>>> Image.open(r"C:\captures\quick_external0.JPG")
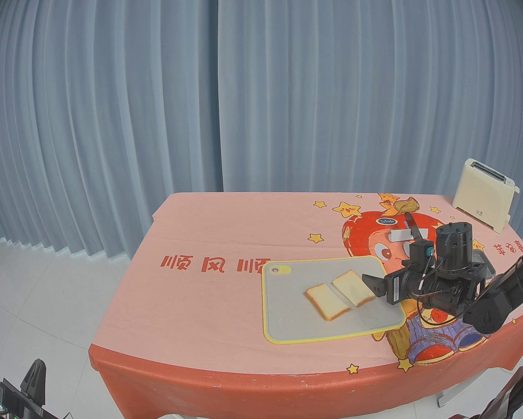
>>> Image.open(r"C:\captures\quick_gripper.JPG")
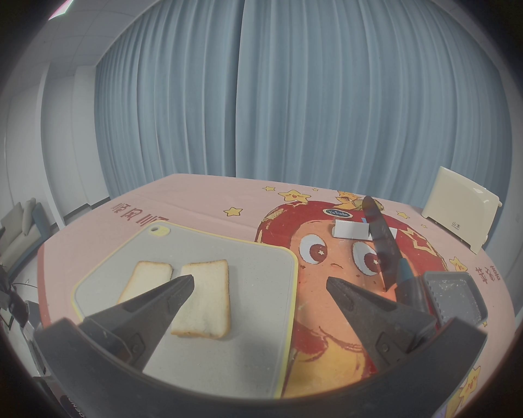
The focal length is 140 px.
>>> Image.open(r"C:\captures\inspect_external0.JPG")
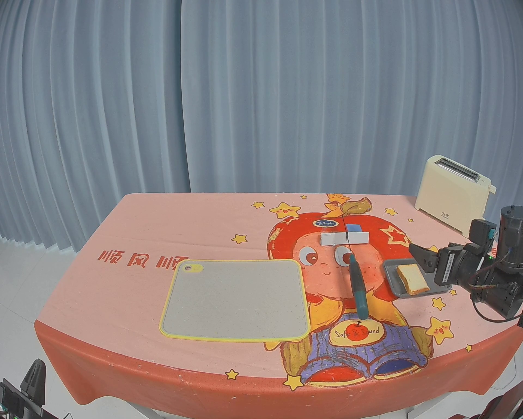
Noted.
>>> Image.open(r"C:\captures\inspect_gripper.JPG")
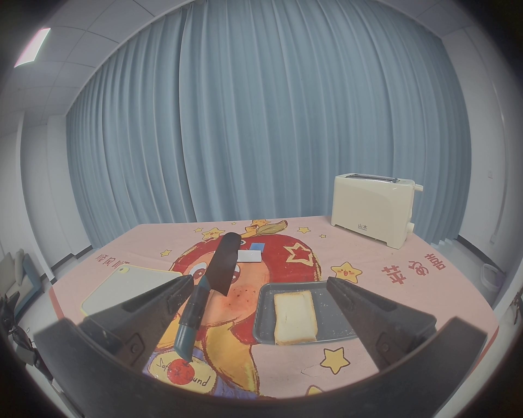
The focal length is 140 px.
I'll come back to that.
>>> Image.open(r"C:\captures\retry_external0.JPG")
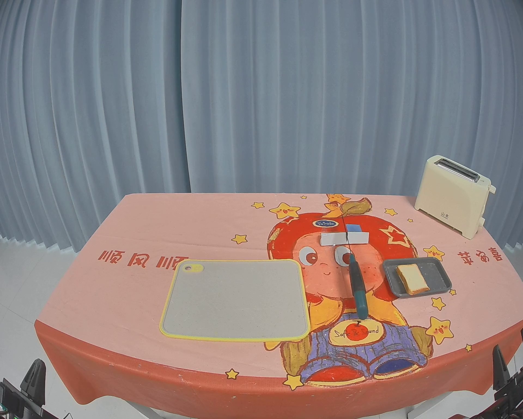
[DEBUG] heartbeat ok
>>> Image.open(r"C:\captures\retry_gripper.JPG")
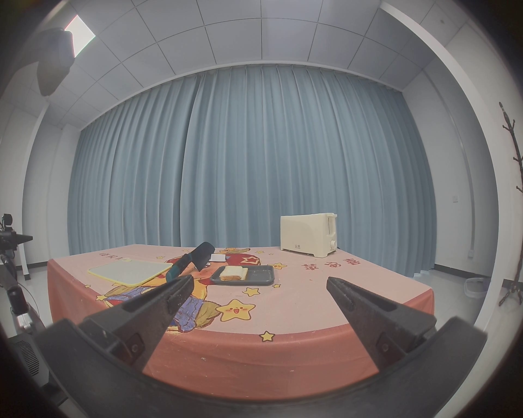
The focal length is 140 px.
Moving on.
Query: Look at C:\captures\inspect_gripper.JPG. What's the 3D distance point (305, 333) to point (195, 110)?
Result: 1.274 metres
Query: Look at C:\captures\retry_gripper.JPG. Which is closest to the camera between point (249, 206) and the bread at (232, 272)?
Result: The bread at (232, 272)
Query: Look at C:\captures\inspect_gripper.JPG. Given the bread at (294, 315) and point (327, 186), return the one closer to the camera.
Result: The bread at (294, 315)
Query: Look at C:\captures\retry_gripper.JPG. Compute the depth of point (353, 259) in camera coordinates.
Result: 0.411 metres
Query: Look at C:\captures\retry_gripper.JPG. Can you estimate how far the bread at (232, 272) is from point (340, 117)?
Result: 1.742 metres
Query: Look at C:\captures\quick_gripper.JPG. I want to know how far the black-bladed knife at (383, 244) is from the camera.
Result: 0.132 metres
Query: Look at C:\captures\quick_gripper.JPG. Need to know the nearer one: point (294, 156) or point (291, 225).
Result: Point (291, 225)
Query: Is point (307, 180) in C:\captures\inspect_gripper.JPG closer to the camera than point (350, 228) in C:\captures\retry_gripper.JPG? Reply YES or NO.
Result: YES
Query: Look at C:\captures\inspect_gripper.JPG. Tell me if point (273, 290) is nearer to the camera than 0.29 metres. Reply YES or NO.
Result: YES
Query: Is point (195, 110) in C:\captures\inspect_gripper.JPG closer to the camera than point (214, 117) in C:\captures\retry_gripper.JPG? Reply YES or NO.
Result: YES
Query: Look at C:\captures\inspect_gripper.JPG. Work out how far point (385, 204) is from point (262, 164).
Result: 0.781 metres
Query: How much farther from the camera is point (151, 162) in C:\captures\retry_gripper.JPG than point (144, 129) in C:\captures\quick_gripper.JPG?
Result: 0.193 metres
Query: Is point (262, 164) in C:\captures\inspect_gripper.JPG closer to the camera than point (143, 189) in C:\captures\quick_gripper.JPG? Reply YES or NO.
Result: NO
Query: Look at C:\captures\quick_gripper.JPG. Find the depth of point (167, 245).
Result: 0.179 metres
